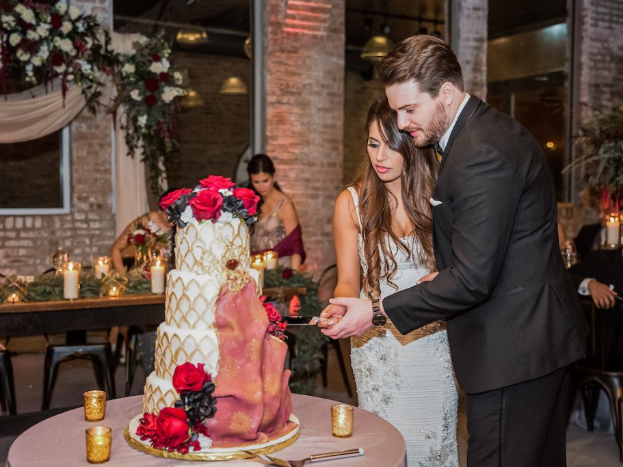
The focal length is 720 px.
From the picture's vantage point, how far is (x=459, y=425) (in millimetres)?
5079

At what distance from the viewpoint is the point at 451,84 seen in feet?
7.30

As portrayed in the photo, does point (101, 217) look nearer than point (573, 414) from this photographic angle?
No

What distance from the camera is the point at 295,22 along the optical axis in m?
7.74

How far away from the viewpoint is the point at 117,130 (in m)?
7.14

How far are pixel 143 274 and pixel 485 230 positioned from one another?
3.29 metres

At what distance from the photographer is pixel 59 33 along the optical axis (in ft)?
21.0

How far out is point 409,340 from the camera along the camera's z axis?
296cm

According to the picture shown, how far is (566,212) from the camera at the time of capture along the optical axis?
9.37 m

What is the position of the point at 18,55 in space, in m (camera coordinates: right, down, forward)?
(-2.55, -1.55, 6.25)

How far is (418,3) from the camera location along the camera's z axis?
8.80m

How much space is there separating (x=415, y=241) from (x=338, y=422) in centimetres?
108

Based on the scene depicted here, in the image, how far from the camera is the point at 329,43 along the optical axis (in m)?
7.92

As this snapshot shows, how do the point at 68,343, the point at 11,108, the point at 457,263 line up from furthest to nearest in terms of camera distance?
the point at 11,108
the point at 68,343
the point at 457,263

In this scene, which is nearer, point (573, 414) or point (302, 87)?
point (573, 414)

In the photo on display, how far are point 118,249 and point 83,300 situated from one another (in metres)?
1.89

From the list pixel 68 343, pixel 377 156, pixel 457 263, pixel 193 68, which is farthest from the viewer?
pixel 193 68

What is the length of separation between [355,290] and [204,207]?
122 centimetres

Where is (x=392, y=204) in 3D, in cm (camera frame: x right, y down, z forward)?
(34, -12, 299)

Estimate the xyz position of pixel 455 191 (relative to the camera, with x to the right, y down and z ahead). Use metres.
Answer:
(0.43, -0.13, 2.12)

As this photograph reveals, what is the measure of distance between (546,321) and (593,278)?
3010 millimetres

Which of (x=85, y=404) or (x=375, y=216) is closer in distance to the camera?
(x=85, y=404)

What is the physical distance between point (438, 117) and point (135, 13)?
6015 mm
